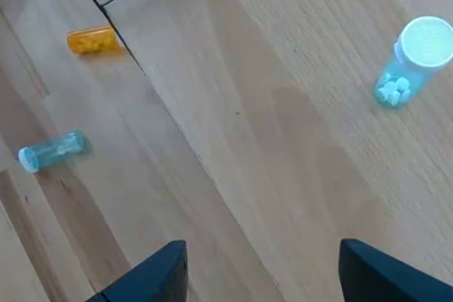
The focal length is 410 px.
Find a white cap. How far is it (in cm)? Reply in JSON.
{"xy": [427, 43], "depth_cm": 19.2}
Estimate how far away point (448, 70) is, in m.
0.25
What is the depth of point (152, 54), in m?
0.27
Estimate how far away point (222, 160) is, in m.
0.25
